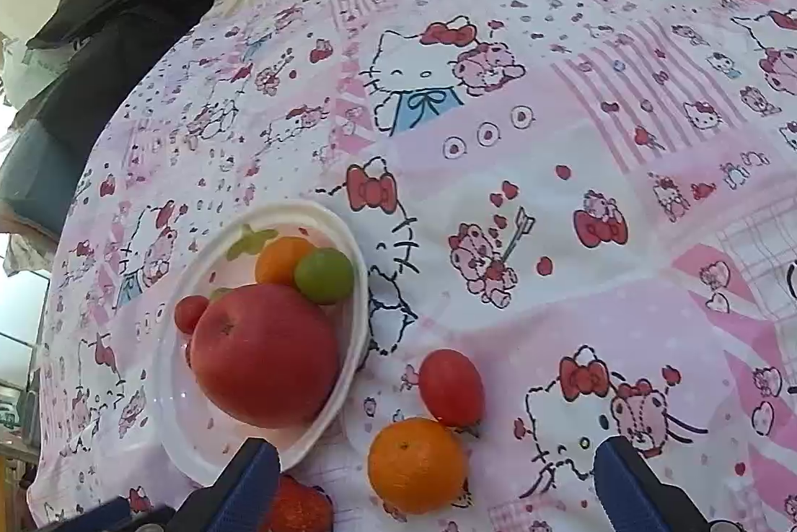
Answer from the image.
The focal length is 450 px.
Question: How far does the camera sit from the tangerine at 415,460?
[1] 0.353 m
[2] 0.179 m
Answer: 2

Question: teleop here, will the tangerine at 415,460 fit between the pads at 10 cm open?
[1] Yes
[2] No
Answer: 1

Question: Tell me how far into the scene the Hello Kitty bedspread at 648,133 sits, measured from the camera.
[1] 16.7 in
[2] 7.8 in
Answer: 2

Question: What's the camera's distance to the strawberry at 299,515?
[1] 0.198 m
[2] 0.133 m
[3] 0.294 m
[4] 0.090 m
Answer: 1

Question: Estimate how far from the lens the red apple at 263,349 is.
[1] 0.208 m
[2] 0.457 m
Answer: 1

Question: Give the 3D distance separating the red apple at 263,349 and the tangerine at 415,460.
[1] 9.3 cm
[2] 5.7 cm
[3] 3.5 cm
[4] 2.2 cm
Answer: 1

